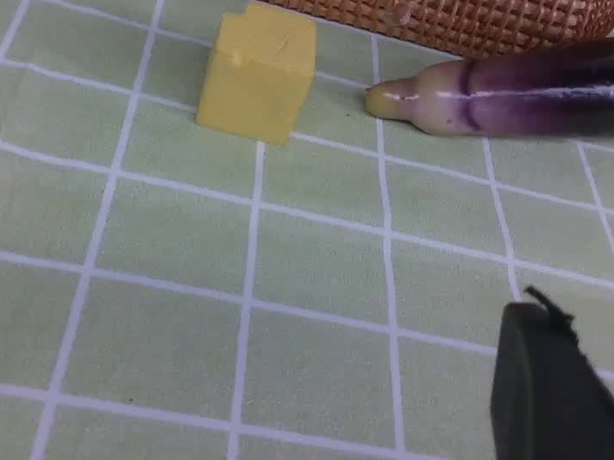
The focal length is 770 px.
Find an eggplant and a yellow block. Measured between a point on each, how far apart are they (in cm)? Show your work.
Eggplant: at (555, 87), depth ≈ 30.4 cm
Yellow block: at (258, 74), depth ≈ 25.9 cm
Gap across the image ≈ 11.4 cm
Depth gap = 30.4 − 25.9 = 4.5 cm
Total distance = √(gap across the image² + depth gap²) = √(11.4² + 4.5²) = 12.3 cm
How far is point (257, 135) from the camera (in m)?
0.28
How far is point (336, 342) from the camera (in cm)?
23.7
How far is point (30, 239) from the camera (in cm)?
22.2
